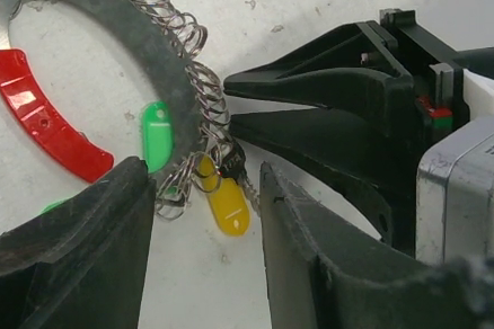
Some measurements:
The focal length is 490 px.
(1) To stop the yellow-tagged key at pixel (227,201) from being pushed sideways into the red curved segment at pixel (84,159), which side of the yellow-tagged key at pixel (227,201) should a stopper go on, left or right, as the camera sees it?
1: left 2: right
Solution: 1
(2) To put a marker next to the red curved segment on the side farthest from the yellow-tagged key at pixel (227,201), should it go on the left or right of the red curved segment in the photo?
1: left 2: right
Solution: 1
(3) If the image is read out row by row starting from the top, is the green-tagged key at pixel (157,127) reached after the yellow-tagged key at pixel (227,201)?
1: no 2: yes
Solution: 1
